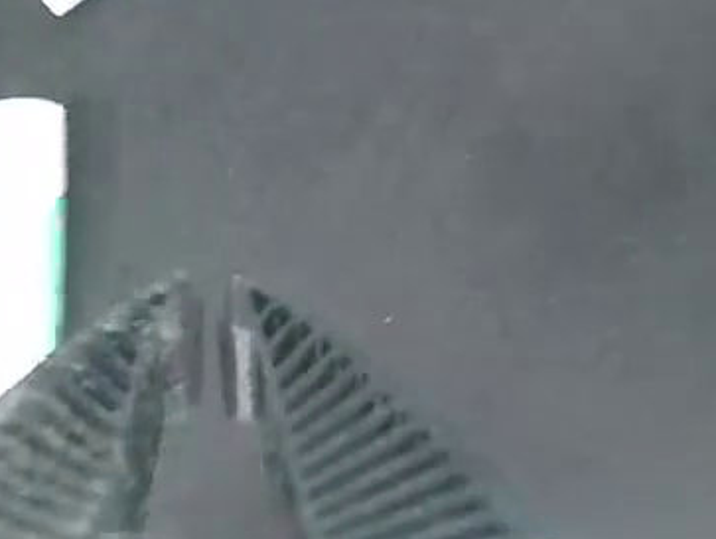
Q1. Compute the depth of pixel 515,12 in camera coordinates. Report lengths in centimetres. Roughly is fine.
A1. about 26 cm

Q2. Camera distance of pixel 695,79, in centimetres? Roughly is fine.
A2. about 28 cm

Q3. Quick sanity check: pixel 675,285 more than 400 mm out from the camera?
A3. no

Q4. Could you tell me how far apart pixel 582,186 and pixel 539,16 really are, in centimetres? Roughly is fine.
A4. about 5 cm

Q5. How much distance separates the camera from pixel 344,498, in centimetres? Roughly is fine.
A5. about 9 cm

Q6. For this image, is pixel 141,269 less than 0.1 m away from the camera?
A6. no

